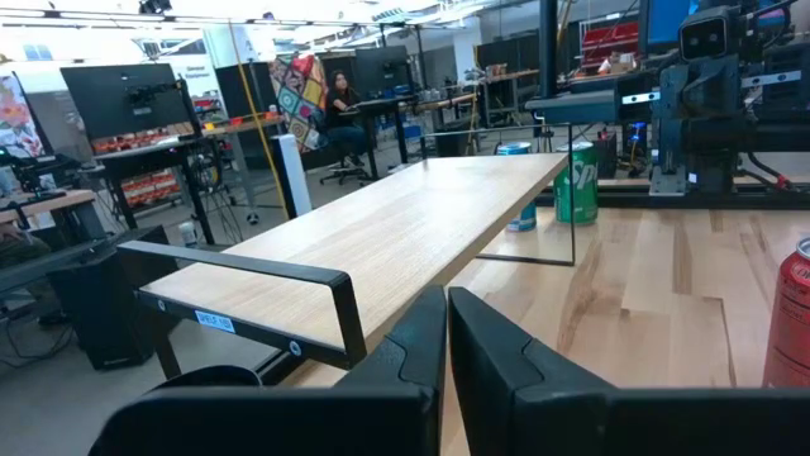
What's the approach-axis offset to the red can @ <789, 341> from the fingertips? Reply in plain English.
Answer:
About 11 centimeters along the axis.
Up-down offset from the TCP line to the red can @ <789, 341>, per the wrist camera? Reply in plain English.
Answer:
The red can @ <789, 341> is 9 centimeters down.
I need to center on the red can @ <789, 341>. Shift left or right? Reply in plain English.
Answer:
Right for the red can @ <789, 341>.
